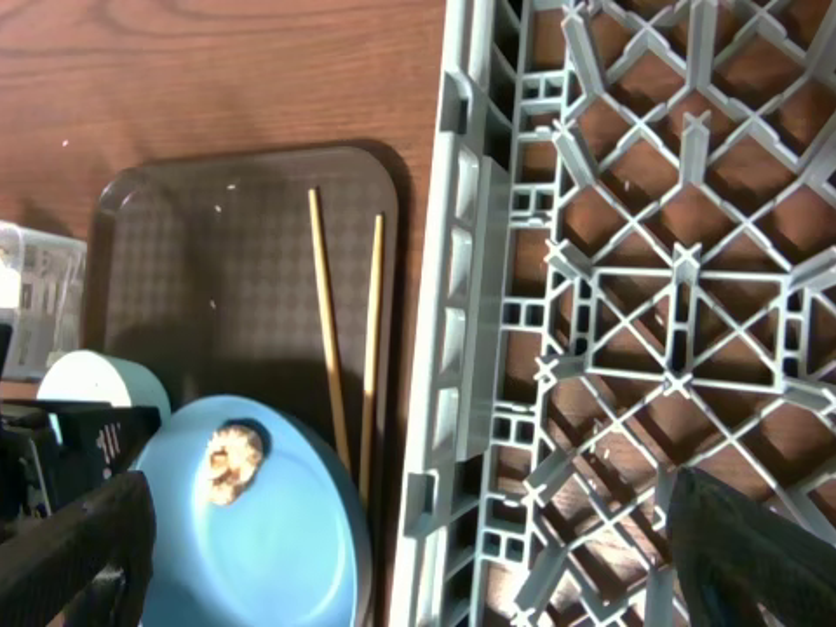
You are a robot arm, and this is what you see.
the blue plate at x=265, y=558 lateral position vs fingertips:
10.4 cm to the left
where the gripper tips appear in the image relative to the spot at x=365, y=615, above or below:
above
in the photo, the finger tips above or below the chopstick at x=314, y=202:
below
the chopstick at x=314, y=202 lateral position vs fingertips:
7.3 cm to the left
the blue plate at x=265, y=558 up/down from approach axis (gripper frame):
24.3 cm down
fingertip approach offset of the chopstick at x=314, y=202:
32.1 cm
